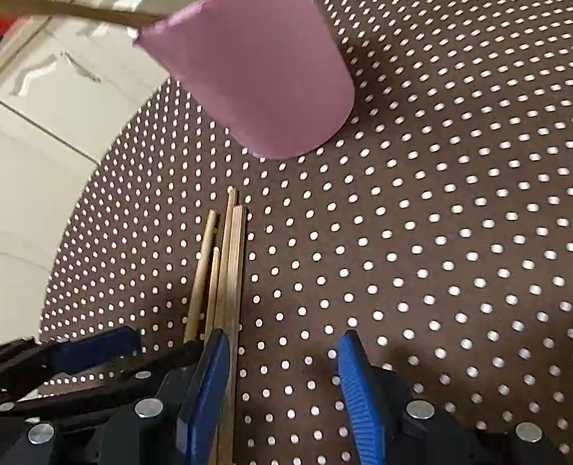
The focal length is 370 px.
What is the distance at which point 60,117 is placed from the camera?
0.940 m

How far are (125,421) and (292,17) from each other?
155 mm

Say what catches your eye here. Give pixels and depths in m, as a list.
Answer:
- pink cup [259,68]: 0.149 m
- table [523,217]: 0.139 m

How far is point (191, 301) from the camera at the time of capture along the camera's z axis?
0.195 meters

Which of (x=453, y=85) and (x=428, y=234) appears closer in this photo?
(x=428, y=234)

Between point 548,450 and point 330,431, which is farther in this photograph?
point 330,431

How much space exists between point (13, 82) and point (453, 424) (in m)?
1.153

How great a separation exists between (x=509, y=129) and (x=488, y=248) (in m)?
0.064

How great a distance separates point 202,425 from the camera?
3.03 inches

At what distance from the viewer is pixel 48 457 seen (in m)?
0.055

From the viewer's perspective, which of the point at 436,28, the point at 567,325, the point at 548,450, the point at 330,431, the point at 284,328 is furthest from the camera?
the point at 436,28

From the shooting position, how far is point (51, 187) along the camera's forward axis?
1030 mm

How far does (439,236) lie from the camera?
154 mm

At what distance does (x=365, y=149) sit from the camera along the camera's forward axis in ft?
0.612

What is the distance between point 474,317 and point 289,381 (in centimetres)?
8.7

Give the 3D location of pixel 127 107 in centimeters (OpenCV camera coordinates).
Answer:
(-43.7, -34.9, 91.7)

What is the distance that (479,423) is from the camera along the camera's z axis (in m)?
0.118

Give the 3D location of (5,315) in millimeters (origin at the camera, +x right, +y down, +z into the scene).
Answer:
(-828, 234, 835)
